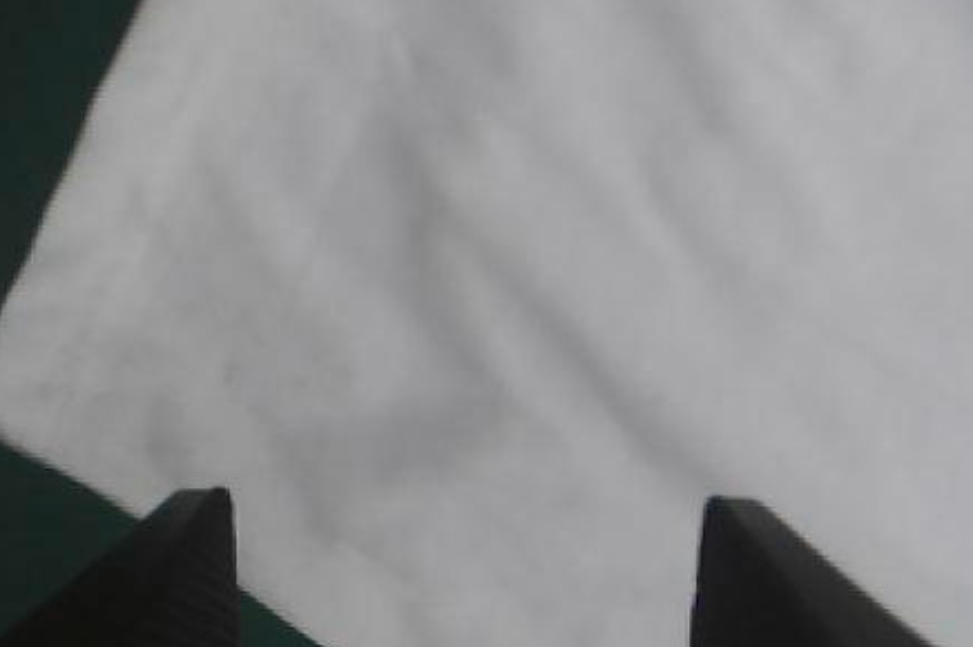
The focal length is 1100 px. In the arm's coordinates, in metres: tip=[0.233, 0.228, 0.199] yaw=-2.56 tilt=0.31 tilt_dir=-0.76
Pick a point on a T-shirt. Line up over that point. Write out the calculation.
T-shirt: at (590, 179)
Spot straight below the gripper: (495, 401)
Gap right in the image: about 0.019 m
Gap up in the image: about 0.047 m
Image right, in the arm's axes = (cos(yaw), sin(yaw)) = (cos(-2.56), sin(-2.56)) = (-0.836, -0.549)
Image up, in the arm's axes = (-sin(yaw), cos(yaw)) = (0.549, -0.836)
Move = gap right * image right + gap up * image up = 0.019 * (-0.836, -0.549) + 0.047 * (0.549, -0.836) = (0.010, -0.050) m
Target = tip + move = (0.233, 0.228) + (0.010, -0.050) = (0.243, 0.178) m
Distance to move = sqrt(0.010^2 + (-0.050)^2) = 0.051 m
Lined up already (within 0.02 m)? 0.051 >= 0.02, so no
